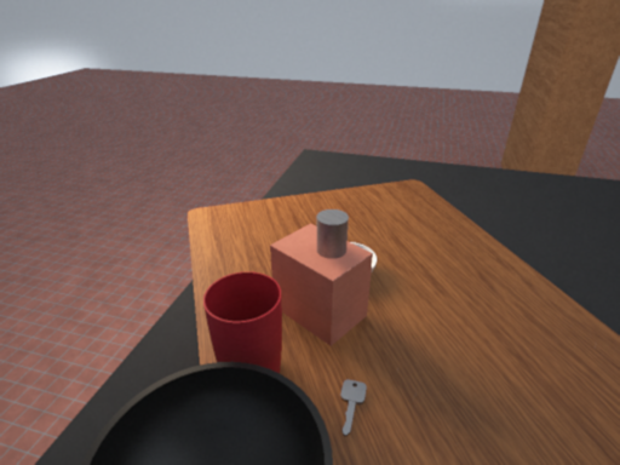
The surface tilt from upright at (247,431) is 55°.
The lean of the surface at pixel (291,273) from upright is 0°.
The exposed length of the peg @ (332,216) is 0.04 m.
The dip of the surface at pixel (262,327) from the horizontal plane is 90°.
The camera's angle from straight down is 58°.
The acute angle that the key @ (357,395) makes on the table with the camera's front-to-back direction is 15°.
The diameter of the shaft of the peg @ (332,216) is 0.03 m.
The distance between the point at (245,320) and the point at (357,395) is 0.11 m.
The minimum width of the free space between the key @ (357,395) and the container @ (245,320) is 0.05 m.
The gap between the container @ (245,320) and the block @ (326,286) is 0.04 m.
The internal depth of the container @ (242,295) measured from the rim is 0.08 m.
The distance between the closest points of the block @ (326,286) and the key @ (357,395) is 0.04 m.
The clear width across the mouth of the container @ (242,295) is 0.06 m.
